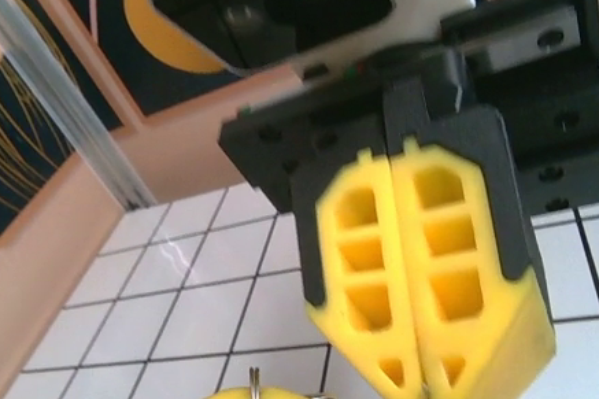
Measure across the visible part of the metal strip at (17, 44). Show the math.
Real size ~ 5.4 cm
Edges: (6, 53), (36, 31)
Size in the image = sqrt((36 - 6)**2 + (53 - 31)**2) = 37 px
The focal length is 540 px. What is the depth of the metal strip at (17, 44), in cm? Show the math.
Depth = focal length * real size / size in the image = 540 * 5.4 / 37 = 78.8 cm
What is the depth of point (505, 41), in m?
0.134
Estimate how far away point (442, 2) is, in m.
0.136
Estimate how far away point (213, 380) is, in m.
0.485
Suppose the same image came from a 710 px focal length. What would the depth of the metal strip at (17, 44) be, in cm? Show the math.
Depth = focal length * real size / size in the image = 710 * 5.4 / 37 = 103.6 cm
